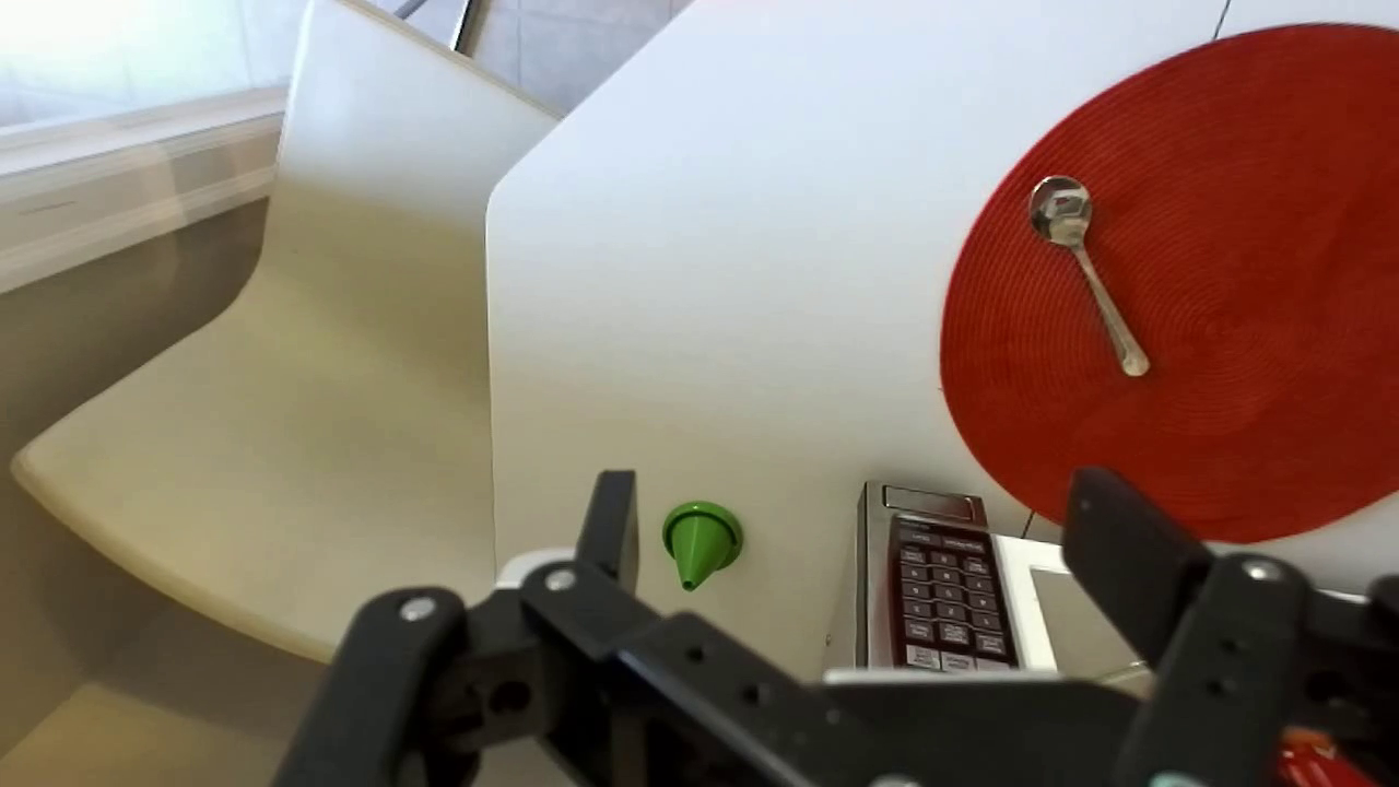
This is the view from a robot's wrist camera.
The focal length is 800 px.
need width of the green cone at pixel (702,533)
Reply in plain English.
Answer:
Best guess: 63 mm.
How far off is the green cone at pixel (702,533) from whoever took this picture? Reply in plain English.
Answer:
674 mm or so.
